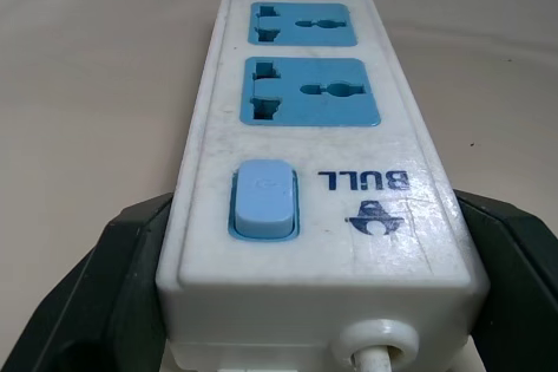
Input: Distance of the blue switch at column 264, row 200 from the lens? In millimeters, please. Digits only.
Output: 84
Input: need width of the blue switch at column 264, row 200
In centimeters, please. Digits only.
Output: 1.2
